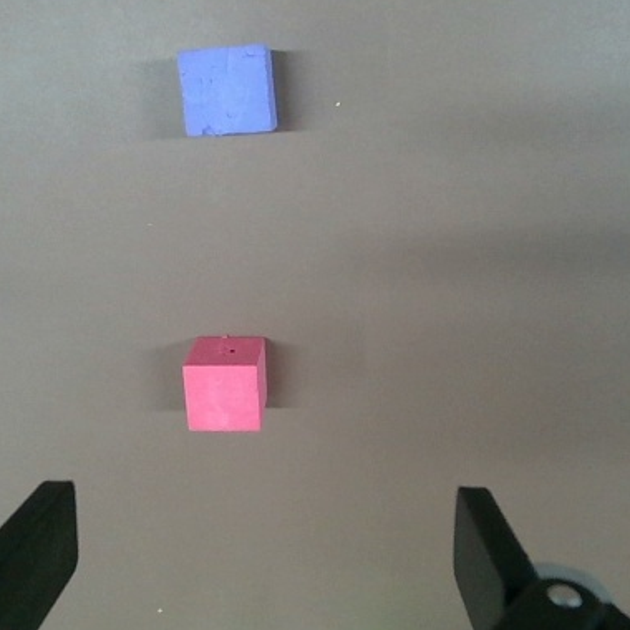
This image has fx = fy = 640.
Looking at the image, how far left or right of the fingertips is the block at pixel 226,82?
Answer:
About 1.8 inches left.
How far past the fingertips, in the pointing direction, is the block at pixel 226,82?
Answer:
11.8 inches more.
